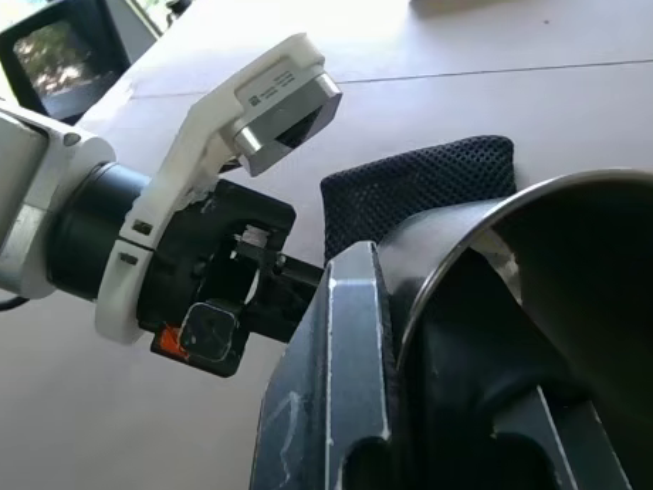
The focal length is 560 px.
> How far back from the lens is the point at (457, 80)? Tell me briefly.
About 32.3cm from the camera.
> Which sits closer to the camera, the point at (454, 66) or the point at (190, 313), in this frame? Answer in a sentence.
That's the point at (190, 313).
> Can you tell me which is farther away, the point at (388, 100) or the point at (531, 131)? Answer in a sentence.
The point at (388, 100) is farther.
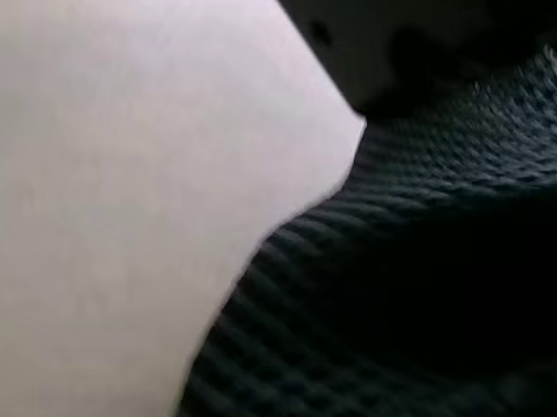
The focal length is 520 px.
> How far back from the lens is the point at (425, 203)? Tell me briefly.
About 7.2cm from the camera.
> Which sits closer to the camera, the point at (387, 383) or the point at (522, 102), in this frame? Answer in a sentence.
That's the point at (387, 383).
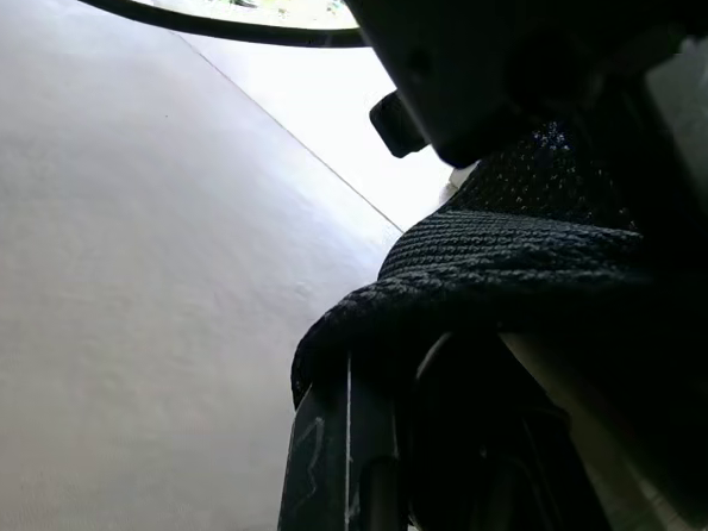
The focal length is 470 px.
> How far back from the lens is the point at (348, 322)? Tell me briefly.
About 6.5cm from the camera.
> Which sits closer to the camera, the point at (364, 305) or the point at (295, 145), in this frame? Answer in a sentence.
That's the point at (364, 305).
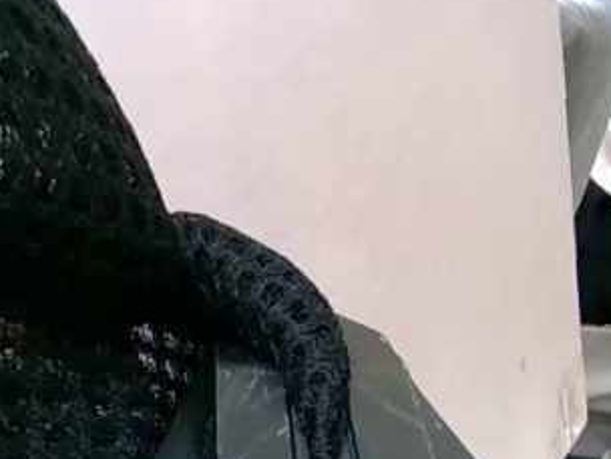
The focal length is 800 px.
> How far back from the lens is the point at (284, 411)? Tell me briefly.
About 6.7cm from the camera.
